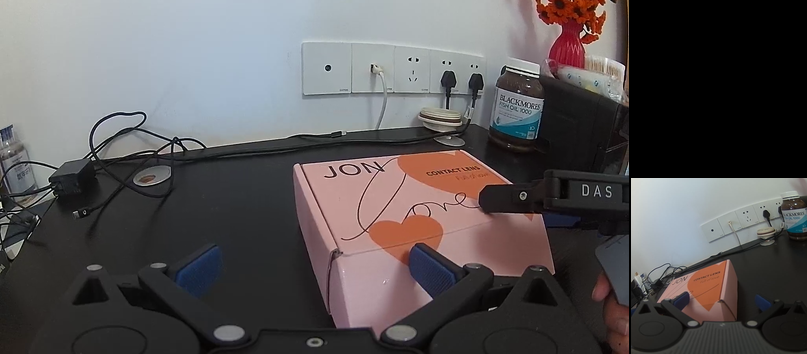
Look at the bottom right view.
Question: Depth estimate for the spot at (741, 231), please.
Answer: about 0.424 m

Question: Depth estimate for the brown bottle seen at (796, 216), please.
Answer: about 0.201 m

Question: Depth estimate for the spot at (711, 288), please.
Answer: about 0.134 m

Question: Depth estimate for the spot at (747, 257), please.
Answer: about 0.314 m

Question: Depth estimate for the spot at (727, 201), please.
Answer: about 0.371 m

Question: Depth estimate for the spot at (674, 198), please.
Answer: about 0.379 m

